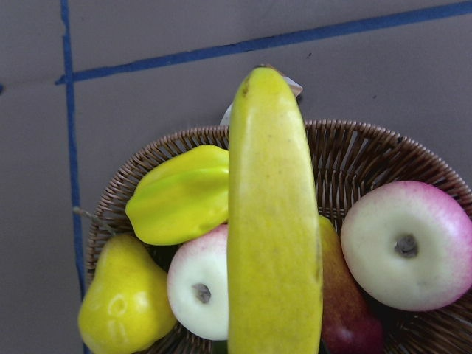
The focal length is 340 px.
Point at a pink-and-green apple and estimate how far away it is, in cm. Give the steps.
Pixel: (407, 231)
Opposite edges: (406, 181), (406, 310)
Size in the image = 310 - 181 = 129 px
True size ≈ 7.9 cm
Distance from the camera = focal length · true size / size in the image = 340 · 7.9 / 129 = 20.8 cm
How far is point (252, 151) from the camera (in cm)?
12.4
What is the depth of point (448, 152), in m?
0.27
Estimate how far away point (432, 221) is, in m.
0.19
